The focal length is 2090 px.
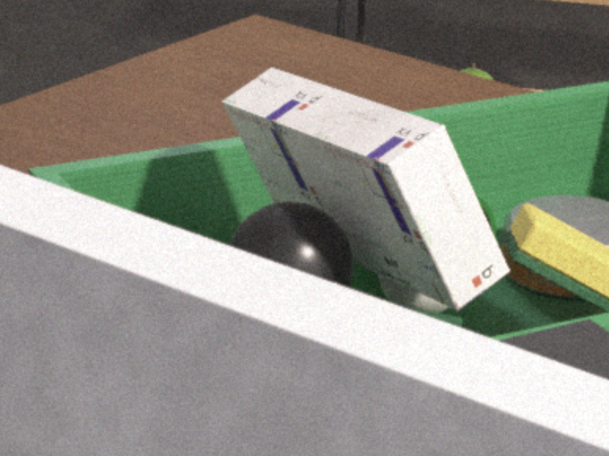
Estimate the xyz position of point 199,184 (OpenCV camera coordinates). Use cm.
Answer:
(-6.2, -2.5, 122.8)

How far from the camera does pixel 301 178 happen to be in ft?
3.646

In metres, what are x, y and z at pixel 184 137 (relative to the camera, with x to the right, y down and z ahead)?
(-0.082, -0.062, 1.445)

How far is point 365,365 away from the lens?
0.347 metres

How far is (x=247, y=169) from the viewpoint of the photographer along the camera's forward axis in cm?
123.9

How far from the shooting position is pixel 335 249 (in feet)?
3.500

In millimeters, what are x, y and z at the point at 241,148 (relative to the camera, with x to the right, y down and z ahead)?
(-37, -47, 1232)

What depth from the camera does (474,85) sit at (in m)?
1.559

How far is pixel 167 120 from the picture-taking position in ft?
4.836

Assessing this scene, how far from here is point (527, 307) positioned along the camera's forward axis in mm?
1206

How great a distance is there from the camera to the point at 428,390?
0.340 m

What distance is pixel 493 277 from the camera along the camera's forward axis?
3.415 ft
